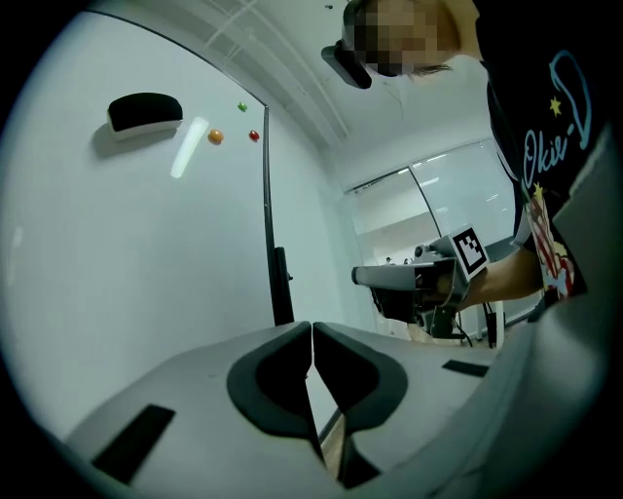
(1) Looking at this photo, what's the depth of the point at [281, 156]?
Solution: 110.8 centimetres.
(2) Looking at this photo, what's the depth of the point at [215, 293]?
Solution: 16.0 centimetres.
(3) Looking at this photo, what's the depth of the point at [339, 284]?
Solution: 133.2 centimetres.
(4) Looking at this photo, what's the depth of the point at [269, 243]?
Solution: 26.1 centimetres.
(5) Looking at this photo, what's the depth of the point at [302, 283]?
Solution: 87.2 centimetres.
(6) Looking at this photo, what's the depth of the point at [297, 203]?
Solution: 109.8 centimetres.
